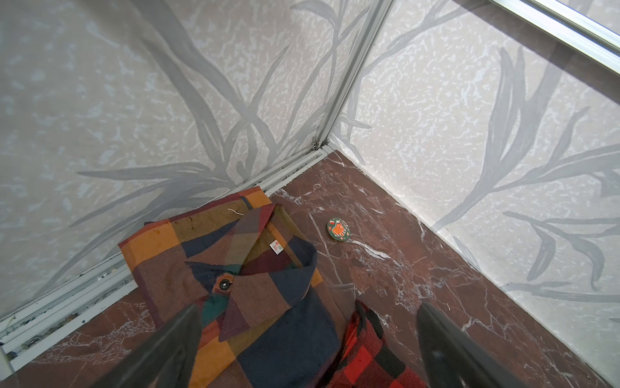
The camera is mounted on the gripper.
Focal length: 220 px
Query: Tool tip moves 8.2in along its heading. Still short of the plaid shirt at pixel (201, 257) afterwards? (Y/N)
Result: N
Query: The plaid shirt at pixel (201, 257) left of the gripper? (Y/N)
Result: Y
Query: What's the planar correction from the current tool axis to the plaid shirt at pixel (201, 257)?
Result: 5.3in to the left; 4.2in down
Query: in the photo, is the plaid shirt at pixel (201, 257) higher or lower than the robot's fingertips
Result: higher
